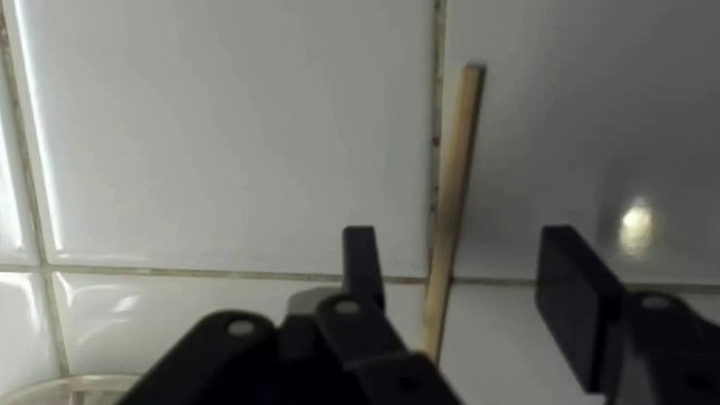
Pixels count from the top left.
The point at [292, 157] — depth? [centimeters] Roughly 18.4 cm from the viewpoint.
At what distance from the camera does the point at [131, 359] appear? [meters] Roughly 0.211 m from the viewpoint.
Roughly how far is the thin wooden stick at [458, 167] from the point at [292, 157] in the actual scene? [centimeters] The distance is about 4.3 cm.
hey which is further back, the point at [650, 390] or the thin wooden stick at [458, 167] The thin wooden stick at [458, 167] is the farther one.
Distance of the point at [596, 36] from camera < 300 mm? Yes.
